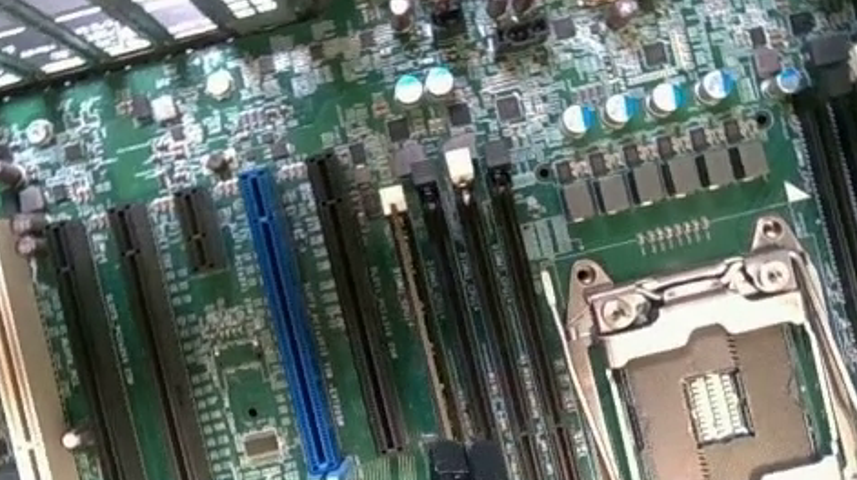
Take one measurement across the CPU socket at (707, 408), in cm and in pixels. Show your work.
Physical span ≈ 7.0 cm
Edge pixels: (609, 432), (850, 375)
Apparent span = √((850 - 609)² + (432 - 375)²) = 248 px
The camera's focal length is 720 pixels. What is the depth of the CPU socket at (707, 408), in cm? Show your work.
Distance from the camera = focal length · physical span / apparent span = 720 · 7.0 / 248 = 20.3 cm
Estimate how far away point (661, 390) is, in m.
0.209
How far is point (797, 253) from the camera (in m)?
0.206
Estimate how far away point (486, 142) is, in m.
0.214
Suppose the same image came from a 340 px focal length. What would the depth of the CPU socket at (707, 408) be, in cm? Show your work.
Distance from the camera = focal length · physical span / apparent span = 340 · 7.0 / 248 = 9.6 cm
